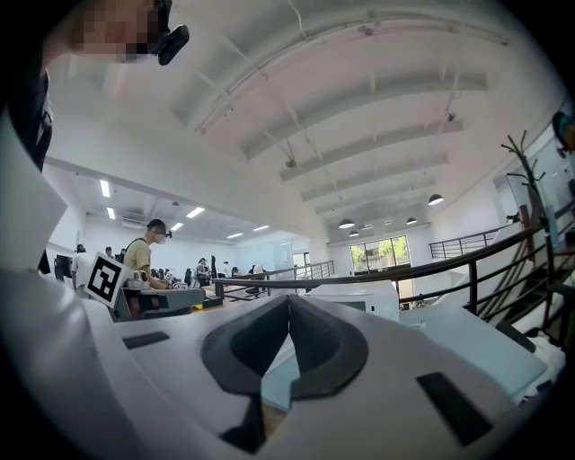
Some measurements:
1. What's the z-distance of the point at <341, 159> from the camera?
(1) 4.99 m (2) 3.24 m
(2)
2. Next, the distance between the point at <314, 153> and the microwave located at <359, 292>.
(1) 5.39 m (2) 2.36 m (3) 8.16 m (4) 3.57 m
(4)
3. What is the true 3D distance from the point at <384, 123> to the point at <341, 159>?
(1) 2.57 m (2) 0.76 m (3) 1.40 m
(3)
4. If you stretched a string from the point at <266, 173> straight to the point at <206, 305>, how long would it be?
(1) 1.91 m (2) 3.35 m (3) 5.88 m
(2)
5. Let me know the depth of the microwave located at <359, 292>.
(1) 0.89 m (2) 0.58 m
(2)
6. Can you tell me whether the point at <403, 173> or the point at <384, 123> is closer to the camera?
(1) the point at <403, 173> (2) the point at <384, 123>
(2)
7. Quick check: how far is the point at <271, 192> from the point at <403, 173>?
(1) 4.46 m (2) 2.41 m
(1)
8. What distance separates the point at <266, 173> from the camera?
(1) 3.59 m (2) 7.52 m (3) 15.74 m (4) 32.96 m
(1)
